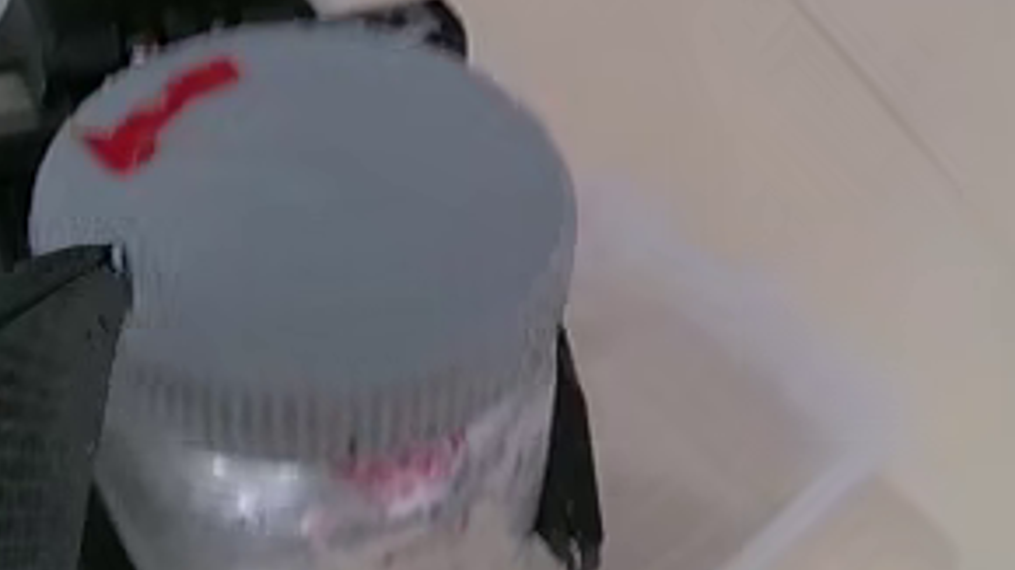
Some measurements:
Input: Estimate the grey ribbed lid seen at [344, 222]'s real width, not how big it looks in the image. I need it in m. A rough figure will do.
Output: About 0.05 meters
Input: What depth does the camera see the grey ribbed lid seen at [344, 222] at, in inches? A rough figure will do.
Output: About 5 inches
